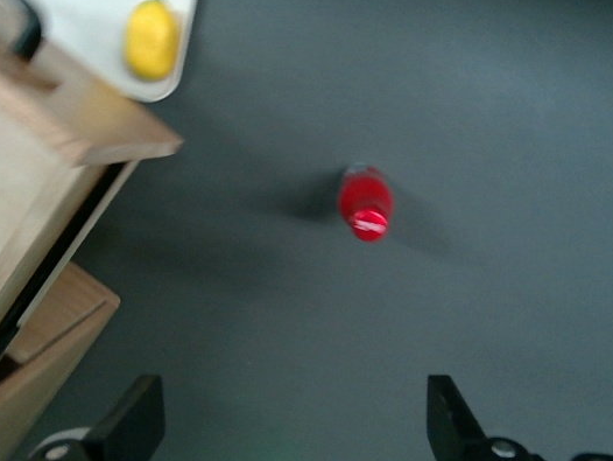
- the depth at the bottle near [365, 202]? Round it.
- approx. 38 cm
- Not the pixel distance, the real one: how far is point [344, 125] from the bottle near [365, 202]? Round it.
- approx. 17 cm
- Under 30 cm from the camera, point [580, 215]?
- no
